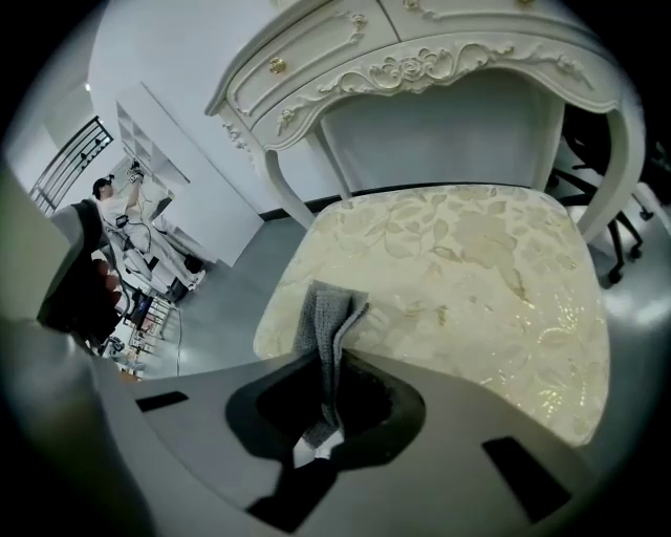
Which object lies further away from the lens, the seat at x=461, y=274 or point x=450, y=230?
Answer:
Point x=450, y=230, by depth.
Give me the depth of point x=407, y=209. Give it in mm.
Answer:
Close to 152mm.
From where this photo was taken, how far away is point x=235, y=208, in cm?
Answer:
125.4cm or so.
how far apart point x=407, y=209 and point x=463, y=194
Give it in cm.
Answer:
Just about 6.4cm.
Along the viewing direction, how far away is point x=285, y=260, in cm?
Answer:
The depth is 102.4cm.
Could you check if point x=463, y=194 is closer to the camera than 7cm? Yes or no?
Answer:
No
